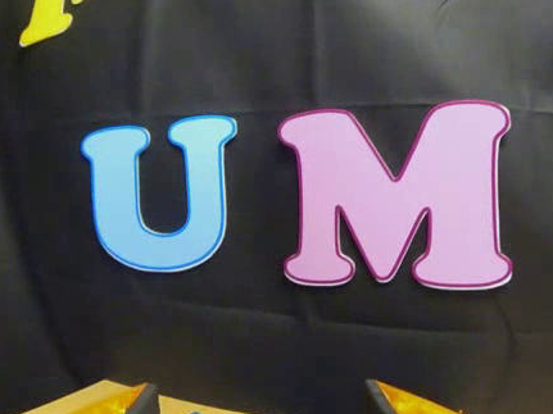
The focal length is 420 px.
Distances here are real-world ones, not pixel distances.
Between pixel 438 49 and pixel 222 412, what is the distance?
2.687 ft

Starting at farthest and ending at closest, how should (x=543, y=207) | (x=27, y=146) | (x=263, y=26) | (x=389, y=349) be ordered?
1. (x=27, y=146)
2. (x=263, y=26)
3. (x=389, y=349)
4. (x=543, y=207)

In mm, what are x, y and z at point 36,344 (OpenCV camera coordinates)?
(-565, 369, 804)

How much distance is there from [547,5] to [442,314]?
1.978ft

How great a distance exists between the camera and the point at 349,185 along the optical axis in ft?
1.945

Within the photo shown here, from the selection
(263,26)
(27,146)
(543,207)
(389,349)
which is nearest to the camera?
(543,207)

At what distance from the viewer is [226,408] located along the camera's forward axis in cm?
70.3

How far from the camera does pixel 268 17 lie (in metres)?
0.652

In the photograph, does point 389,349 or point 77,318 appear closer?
point 389,349

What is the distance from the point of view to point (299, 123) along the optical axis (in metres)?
0.623

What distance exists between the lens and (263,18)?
0.655m

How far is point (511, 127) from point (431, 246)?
0.233m

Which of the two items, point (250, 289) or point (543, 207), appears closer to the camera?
point (543, 207)

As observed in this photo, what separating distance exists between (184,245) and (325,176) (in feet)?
0.898

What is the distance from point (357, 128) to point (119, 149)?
1.400 ft

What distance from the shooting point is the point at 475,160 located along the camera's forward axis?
0.532 metres

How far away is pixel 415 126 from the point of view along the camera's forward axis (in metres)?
0.566

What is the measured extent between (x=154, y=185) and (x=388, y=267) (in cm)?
42.3

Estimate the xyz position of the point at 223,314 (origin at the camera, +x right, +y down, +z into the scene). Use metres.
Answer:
(-0.088, 0.208, 0.672)

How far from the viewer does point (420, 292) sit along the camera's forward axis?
0.560m

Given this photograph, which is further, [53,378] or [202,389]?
[53,378]

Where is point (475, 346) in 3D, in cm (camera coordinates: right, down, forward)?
(30.1, 23.5, 53.4)

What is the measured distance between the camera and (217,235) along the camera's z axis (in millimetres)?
666
